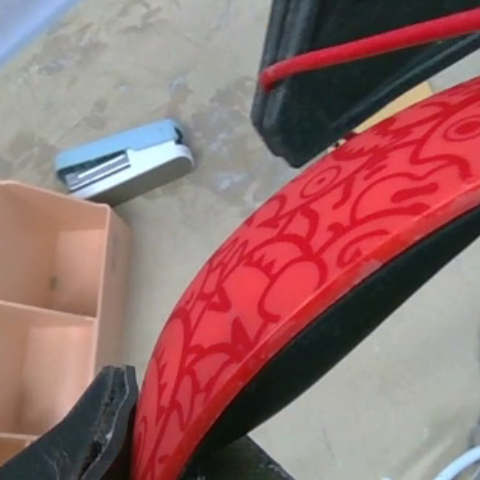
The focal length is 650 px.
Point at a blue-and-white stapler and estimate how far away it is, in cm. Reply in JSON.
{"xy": [125, 164], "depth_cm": 49.2}
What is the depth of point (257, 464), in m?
0.092
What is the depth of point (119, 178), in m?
0.483
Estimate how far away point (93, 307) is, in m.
0.482
